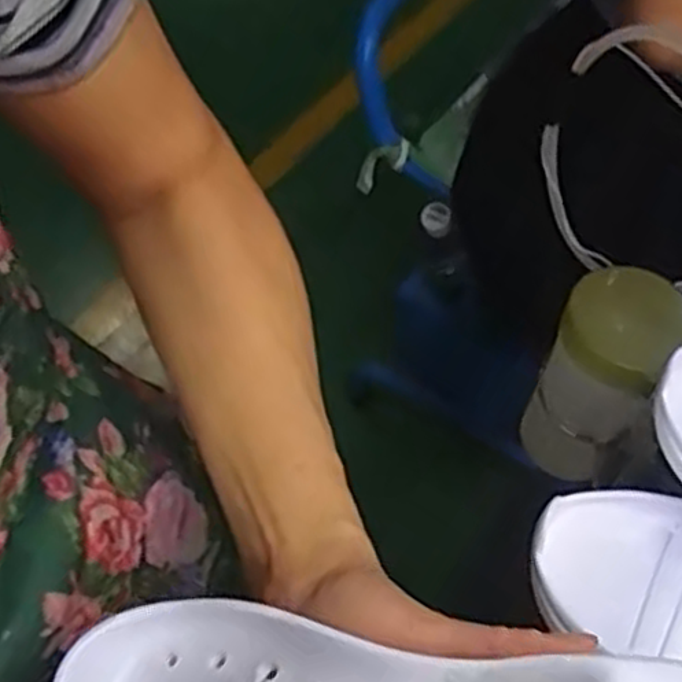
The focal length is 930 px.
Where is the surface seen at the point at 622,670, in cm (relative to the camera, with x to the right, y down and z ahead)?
(8.2, 9.6, 25.5)

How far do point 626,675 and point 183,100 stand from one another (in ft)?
0.941

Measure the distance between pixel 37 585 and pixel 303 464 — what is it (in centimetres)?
11.4

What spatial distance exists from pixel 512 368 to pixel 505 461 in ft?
0.439

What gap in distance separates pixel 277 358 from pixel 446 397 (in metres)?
0.814

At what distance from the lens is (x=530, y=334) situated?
3.416ft

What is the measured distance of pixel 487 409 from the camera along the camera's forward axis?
3.745 feet

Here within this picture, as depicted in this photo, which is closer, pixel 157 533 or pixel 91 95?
pixel 91 95

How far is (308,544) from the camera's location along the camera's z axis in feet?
1.161

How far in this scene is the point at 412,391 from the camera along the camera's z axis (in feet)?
4.138

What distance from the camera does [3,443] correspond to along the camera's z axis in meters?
0.352

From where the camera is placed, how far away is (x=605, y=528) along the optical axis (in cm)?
40.1

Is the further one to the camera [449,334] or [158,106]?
[449,334]

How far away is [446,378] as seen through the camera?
1.182m

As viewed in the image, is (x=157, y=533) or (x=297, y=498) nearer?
(x=297, y=498)

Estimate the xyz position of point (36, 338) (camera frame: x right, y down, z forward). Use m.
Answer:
(-0.120, 0.000, 0.392)

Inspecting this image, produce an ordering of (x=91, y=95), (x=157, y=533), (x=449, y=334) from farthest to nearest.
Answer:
(x=449, y=334) > (x=157, y=533) > (x=91, y=95)

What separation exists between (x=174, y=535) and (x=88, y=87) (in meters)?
0.200

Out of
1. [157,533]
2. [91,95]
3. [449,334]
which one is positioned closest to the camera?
[91,95]

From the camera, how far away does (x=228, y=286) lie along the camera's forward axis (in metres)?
0.410

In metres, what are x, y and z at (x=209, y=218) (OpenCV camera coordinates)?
(-0.056, -0.052, 0.420)

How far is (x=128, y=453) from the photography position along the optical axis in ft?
1.457

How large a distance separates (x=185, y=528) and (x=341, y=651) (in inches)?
6.88
